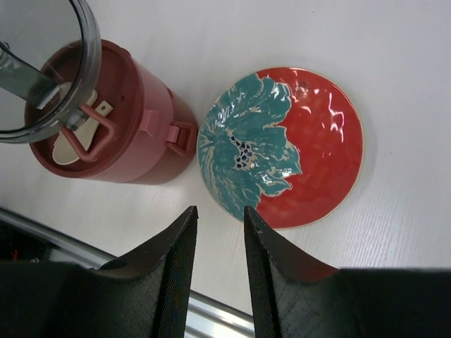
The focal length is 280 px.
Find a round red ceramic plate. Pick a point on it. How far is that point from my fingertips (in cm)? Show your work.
Where the fingertips would meet: pixel (218, 208), depth ≈ 14.9 cm
Round red ceramic plate: pixel (284, 115), depth ≈ 37.2 cm
Ahead = object depth − fingertip depth = 37.2 − 14.9 = 22.3 cm
Right of the fingertips ≈ 8.3 cm
Down from the fingertips ≈ -9.5 cm
Distance = √(ahead² + right² + down²) = √(22.3² + 8.3² + (-9.5)²) = 25.6 cm
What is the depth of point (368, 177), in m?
0.345
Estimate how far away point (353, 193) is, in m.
0.348
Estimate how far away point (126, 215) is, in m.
0.438
